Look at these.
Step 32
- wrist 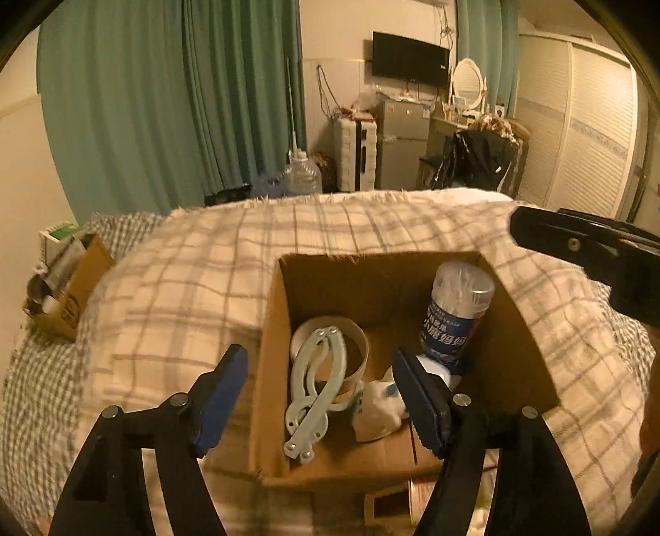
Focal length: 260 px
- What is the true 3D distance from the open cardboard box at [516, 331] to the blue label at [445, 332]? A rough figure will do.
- 3 inches.
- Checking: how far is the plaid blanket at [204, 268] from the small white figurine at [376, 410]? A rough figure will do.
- 11 inches.
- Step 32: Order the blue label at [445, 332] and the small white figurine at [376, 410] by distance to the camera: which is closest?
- The small white figurine.
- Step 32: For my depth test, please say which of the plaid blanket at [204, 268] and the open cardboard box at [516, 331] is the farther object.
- The plaid blanket.
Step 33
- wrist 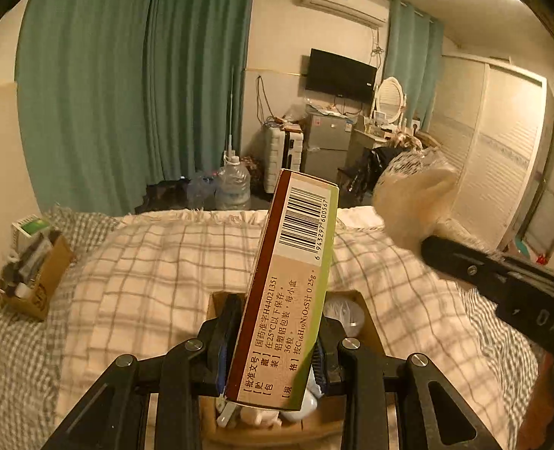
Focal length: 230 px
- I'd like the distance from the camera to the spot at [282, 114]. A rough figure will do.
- 82 inches.
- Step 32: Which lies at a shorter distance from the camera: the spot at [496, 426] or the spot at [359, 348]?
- The spot at [496, 426].
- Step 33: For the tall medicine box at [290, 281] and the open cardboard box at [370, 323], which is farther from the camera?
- The open cardboard box.
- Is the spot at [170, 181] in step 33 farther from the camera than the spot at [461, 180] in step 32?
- Yes.
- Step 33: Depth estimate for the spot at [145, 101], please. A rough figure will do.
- 66 inches.
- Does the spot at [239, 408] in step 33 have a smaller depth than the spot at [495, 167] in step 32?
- Yes.
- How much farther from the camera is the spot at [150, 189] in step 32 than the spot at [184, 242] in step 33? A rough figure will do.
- 23 inches.
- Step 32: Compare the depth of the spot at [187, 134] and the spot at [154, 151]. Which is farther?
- The spot at [187, 134].
